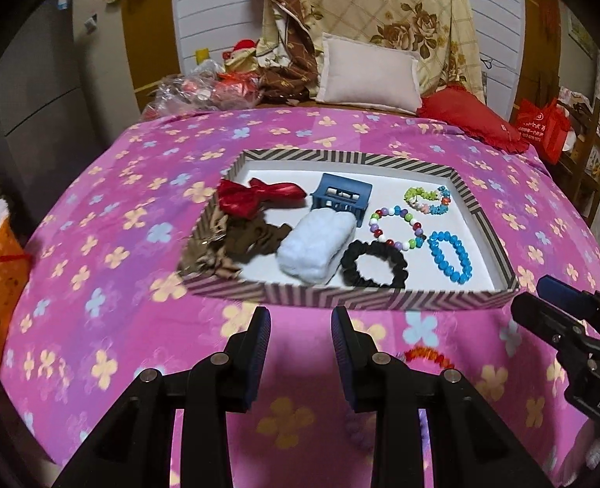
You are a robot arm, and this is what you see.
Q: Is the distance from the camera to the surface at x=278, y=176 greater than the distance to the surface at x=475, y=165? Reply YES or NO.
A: NO
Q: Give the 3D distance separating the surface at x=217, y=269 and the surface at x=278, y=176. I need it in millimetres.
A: 214
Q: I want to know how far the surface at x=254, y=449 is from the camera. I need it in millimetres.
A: 124
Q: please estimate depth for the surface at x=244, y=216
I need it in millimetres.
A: 228
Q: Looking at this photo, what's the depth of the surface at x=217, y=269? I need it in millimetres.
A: 168
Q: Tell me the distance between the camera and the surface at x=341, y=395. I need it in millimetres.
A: 153
